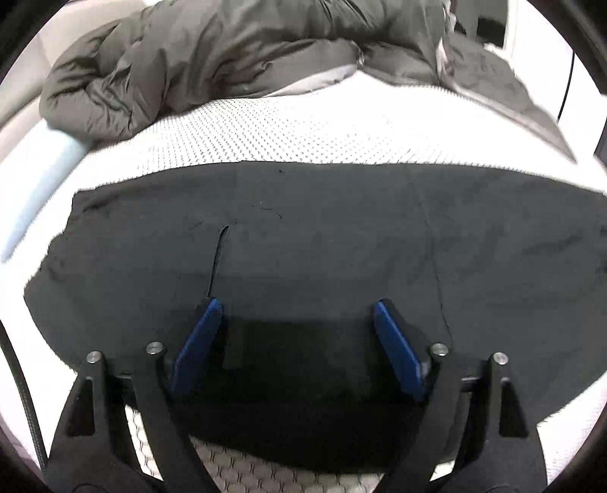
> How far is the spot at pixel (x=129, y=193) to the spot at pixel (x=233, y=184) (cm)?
about 12.9 centimeters
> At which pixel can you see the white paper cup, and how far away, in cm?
I can't tell, because I don't see any white paper cup.
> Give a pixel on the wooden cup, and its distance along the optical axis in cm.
This image doesn't seem to have a wooden cup in it.
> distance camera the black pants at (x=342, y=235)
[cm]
about 16.1 centimeters
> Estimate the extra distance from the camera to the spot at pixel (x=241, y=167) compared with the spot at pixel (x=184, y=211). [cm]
about 3.9 centimeters
